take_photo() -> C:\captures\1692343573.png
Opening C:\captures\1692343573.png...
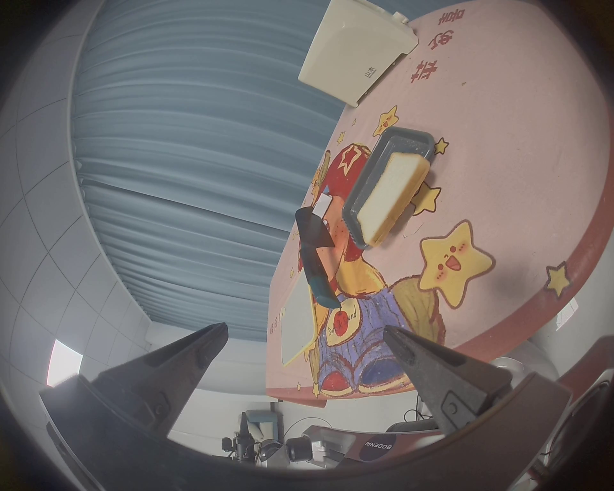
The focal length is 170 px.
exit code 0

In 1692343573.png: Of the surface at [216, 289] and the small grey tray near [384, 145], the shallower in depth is the small grey tray near [384, 145].
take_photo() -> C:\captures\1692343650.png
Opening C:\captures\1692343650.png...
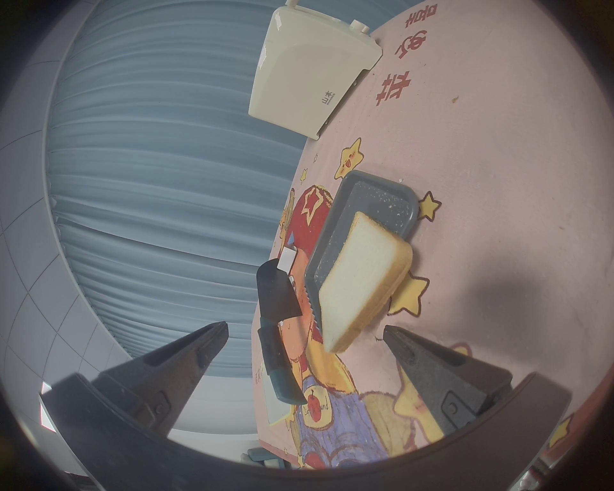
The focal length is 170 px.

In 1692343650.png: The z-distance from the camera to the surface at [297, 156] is 0.9 m.
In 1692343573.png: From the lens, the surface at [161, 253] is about 1.3 m away.
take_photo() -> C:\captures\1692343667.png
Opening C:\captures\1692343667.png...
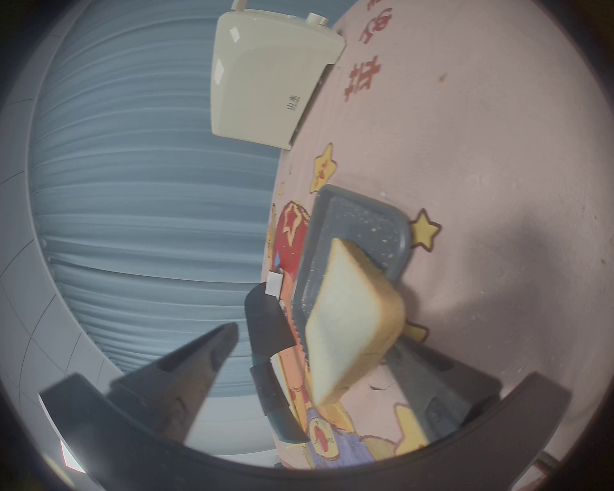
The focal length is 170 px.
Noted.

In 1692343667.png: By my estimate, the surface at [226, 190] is 0.8 m from the camera.
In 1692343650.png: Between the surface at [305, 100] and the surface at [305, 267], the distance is 0.3 m.
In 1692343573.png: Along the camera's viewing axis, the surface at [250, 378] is 2.7 m out.
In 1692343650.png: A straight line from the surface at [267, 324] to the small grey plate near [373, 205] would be 0.2 m long.
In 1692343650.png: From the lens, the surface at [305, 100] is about 0.2 m away.
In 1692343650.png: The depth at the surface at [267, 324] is 0.2 m.
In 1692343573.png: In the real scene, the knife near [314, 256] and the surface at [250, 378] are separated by 3.9 m, point to point.
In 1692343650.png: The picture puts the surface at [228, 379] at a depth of 2.5 m.
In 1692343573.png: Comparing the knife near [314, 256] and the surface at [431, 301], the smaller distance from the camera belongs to the surface at [431, 301].
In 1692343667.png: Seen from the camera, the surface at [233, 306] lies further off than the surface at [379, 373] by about 1.1 m.
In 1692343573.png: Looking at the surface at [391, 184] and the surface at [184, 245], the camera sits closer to the surface at [391, 184].
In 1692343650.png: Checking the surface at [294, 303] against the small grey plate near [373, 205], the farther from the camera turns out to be the surface at [294, 303].
